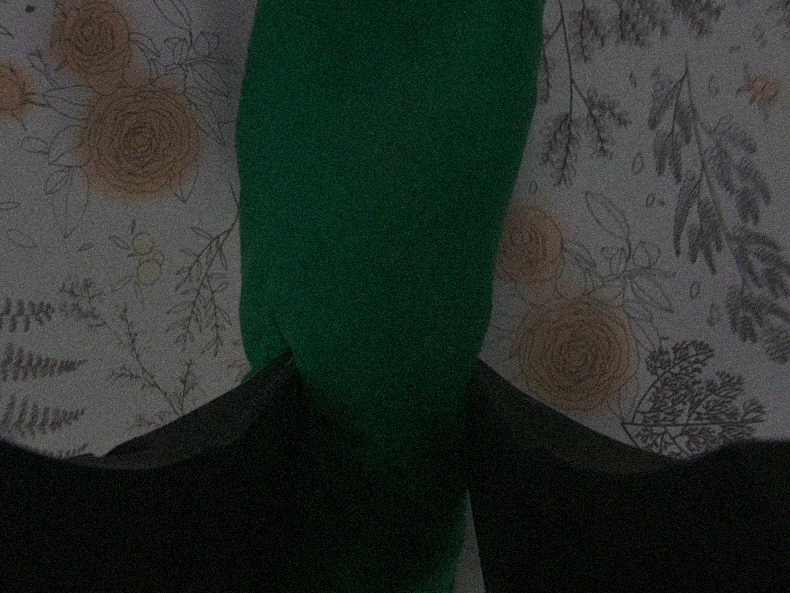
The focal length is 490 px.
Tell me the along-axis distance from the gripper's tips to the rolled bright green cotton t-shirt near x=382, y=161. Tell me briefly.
Approximately 1.6 cm.
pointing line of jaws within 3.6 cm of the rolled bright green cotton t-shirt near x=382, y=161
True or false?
false
